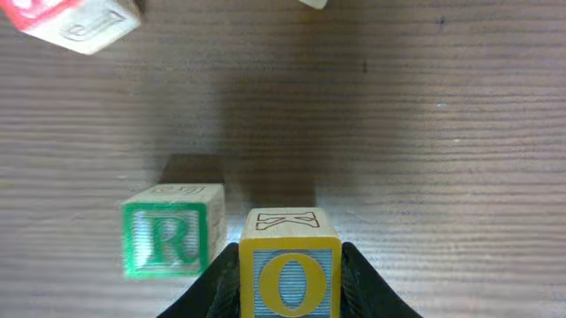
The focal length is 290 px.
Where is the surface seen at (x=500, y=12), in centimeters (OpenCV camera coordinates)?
(9.2, -6.3, 12.2)

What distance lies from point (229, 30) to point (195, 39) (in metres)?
0.015

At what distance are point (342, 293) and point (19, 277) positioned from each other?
153mm

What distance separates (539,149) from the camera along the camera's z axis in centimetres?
13.0

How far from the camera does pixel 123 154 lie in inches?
4.94

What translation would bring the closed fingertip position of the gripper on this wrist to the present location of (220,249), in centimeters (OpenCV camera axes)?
(-2.5, 0.3, 2.2)

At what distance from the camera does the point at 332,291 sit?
69 mm

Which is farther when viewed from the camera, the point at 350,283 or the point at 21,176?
the point at 21,176

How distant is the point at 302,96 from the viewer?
12.4 cm

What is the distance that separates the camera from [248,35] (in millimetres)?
121

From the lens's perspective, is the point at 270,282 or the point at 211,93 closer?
the point at 270,282

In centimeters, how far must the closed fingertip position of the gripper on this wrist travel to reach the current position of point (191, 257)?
3.2

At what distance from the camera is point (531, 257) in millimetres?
136

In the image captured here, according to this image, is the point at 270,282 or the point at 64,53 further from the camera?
the point at 64,53

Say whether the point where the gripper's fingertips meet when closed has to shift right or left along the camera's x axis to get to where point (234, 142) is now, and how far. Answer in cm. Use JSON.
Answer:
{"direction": "left", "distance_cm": 2.1}

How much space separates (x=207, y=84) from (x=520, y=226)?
15.8cm

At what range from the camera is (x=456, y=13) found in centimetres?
12.2

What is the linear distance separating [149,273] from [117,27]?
96 millimetres

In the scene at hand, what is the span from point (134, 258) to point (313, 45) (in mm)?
107

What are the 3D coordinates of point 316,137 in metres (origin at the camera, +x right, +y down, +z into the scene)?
(0.014, -0.010, 0.126)

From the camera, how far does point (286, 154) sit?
12.7 centimetres

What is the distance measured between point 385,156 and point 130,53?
11.9 centimetres

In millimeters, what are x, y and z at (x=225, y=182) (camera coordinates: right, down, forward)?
(-26, 10, 128)

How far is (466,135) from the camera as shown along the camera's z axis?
0.129 m

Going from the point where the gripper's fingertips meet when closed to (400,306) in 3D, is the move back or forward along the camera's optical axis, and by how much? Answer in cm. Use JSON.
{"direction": "back", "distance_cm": 3.8}
